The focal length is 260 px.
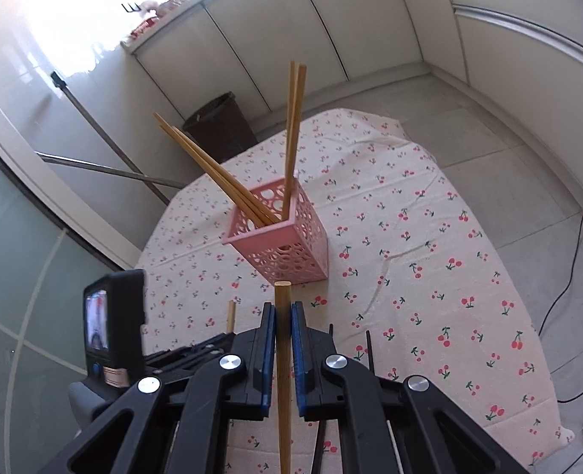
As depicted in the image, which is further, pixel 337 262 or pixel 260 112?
pixel 260 112

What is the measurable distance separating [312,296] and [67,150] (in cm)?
76.6

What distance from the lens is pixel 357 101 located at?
1.075 metres

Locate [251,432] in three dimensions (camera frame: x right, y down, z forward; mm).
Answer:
(-40, 200, 213)

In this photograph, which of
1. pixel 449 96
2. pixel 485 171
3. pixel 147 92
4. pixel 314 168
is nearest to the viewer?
pixel 314 168

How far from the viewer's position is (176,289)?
0.399 m

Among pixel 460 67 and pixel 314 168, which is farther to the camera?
pixel 460 67

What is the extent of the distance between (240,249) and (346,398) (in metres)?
0.208

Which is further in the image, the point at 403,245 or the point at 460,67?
the point at 460,67

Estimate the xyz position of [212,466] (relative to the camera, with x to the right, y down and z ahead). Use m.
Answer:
(-0.016, 0.046, 0.036)

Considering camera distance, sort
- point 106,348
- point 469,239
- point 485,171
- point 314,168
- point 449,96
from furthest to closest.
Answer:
point 449,96, point 485,171, point 314,168, point 469,239, point 106,348

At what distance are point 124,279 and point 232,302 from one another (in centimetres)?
19.8

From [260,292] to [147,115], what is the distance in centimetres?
99.5

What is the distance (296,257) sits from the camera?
0.860ft

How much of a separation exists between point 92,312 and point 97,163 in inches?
28.39

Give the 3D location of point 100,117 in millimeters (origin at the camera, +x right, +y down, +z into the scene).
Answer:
(-648, -419, 655)

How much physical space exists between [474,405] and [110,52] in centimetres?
142.4

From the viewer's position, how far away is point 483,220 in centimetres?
49.7

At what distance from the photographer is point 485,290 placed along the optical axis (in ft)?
0.657

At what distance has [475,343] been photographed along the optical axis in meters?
0.178

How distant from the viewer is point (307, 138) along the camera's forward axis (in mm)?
493

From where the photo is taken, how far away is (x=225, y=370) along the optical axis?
0.228ft

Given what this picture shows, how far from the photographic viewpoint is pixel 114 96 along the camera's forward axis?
0.728 meters
